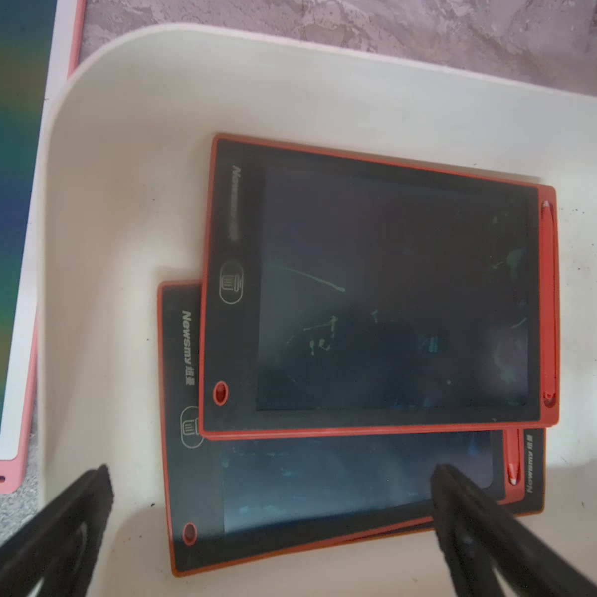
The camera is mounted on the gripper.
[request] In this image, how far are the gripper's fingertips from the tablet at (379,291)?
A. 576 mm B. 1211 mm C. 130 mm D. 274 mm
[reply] C.
